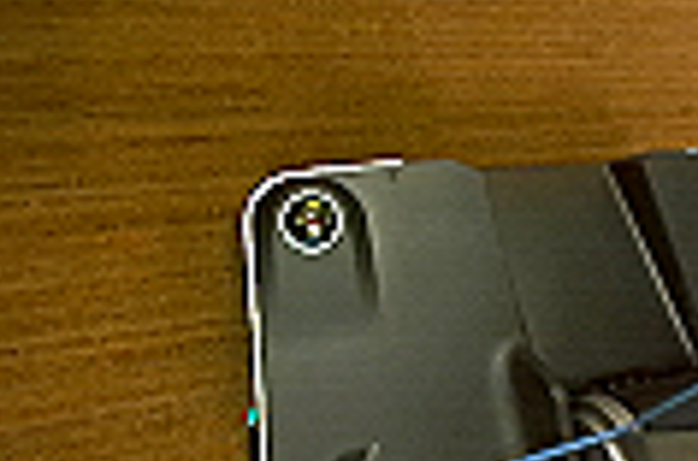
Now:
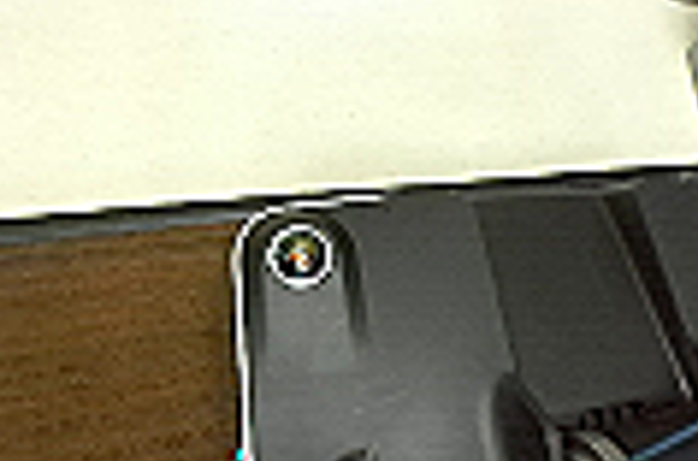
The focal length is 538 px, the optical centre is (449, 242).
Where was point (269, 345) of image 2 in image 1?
[280, 308]
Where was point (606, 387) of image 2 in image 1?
[613, 353]
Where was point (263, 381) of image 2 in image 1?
[274, 339]
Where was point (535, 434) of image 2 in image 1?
[543, 396]
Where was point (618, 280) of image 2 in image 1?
[625, 250]
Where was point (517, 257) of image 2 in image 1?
[525, 226]
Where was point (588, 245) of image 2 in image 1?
[595, 215]
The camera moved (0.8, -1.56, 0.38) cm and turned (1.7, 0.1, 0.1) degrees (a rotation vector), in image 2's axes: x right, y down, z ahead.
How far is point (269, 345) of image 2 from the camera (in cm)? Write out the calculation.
Same point in image 1: (280, 308)
Lens distortion: small
With the camera's turn undone = (280, 308) rotated by (-1.7, -0.1, -0.1) degrees = (278, 325)
Disparity in y = 325 - 345 = -20 px
Pixels from centre = 325 - 242 = 83 px
Depth = (focal length * move down - pixels from centre * move ahead) / disparity = (538 * (-1.56) - 83 * 0.38) / (-20) = (-839.28 - 31.54) / (-20) = -870.82 / (-20) = 43.5 cm
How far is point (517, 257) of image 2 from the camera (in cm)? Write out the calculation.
Same point in image 1: (525, 226)
Lens distortion: small
With the camera's turn undone = (525, 226) rotated by (-1.7, -0.1, -0.1) degrees = (524, 242)
Disparity in y = 242 - 257 = -15 px
Pixels from centre = 242 - 242 = 0 px
Depth = (focal length * move down - pixels from centre * move ahead) / disparity = (538 * (-1.56) - 0 * 0.38) / (-15) = (-839.28 - 0) / (-15) = -839.28 / (-15) = 56.0 cm
